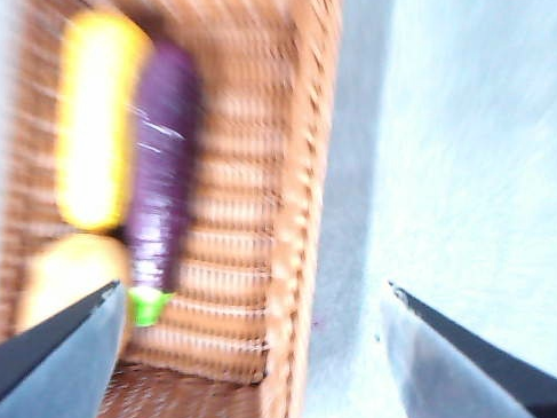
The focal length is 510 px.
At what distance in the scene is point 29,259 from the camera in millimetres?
305

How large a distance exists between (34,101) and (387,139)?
20.7cm

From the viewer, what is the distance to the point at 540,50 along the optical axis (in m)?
0.279

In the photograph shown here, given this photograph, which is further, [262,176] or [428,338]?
[262,176]

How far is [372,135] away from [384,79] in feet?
0.109

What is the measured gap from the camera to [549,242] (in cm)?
27.9

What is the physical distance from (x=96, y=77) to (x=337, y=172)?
149 mm

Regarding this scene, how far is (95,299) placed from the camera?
0.099 meters

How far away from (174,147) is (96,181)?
0.051 m

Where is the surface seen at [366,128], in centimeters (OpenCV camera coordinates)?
(5.1, -4.7, 30.2)

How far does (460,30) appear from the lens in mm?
289

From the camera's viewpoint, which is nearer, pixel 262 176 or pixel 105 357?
pixel 105 357

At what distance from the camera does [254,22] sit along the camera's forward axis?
0.310m

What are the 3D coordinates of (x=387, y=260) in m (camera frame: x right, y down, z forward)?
(0.063, 0.030, 0.302)

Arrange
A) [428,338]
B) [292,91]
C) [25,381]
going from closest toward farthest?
[25,381] → [428,338] → [292,91]

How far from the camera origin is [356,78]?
303 mm

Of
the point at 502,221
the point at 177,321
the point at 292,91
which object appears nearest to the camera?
the point at 502,221

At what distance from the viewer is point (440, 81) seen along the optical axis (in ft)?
0.959

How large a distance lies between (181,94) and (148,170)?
0.047 m

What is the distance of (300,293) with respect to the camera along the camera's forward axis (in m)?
0.267

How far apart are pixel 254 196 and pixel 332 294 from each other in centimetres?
7.6

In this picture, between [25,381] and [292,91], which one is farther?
[292,91]

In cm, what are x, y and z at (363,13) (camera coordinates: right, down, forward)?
(5.0, -11.5, 30.2)
